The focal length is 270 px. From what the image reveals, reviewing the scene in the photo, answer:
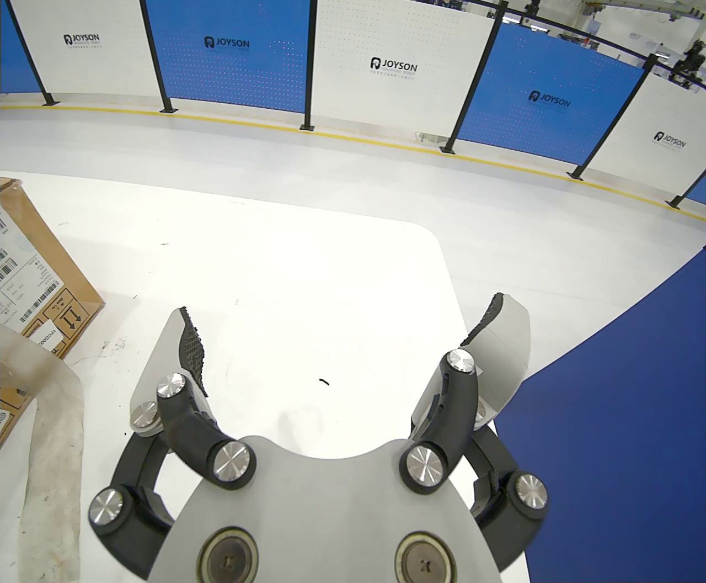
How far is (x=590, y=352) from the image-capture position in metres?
0.54

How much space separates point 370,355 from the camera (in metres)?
0.31

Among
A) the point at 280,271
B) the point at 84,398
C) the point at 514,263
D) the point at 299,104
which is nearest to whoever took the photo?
the point at 84,398

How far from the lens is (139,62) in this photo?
225.4cm

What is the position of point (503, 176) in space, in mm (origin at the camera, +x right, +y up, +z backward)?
(1523, 992, -2386)

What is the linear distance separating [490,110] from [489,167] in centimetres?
50.8

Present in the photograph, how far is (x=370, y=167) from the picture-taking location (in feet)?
7.12

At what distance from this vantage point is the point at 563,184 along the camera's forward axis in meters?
2.50

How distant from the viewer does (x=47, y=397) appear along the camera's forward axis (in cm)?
23.4

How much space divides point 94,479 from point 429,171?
253.0 centimetres

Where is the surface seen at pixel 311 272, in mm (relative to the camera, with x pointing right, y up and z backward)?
(-42, 16, -380)

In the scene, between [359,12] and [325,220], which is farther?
[359,12]

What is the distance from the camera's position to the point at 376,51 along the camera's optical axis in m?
2.12

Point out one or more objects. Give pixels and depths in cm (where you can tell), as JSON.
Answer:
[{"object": "loose tape strip", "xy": [50, 442], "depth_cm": 21.2}, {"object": "box", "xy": [38, 276]}]

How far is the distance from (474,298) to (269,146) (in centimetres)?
199.3

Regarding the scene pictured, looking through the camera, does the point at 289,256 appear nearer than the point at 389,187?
Yes

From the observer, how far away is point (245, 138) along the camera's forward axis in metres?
2.27

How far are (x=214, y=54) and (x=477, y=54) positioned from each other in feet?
7.35
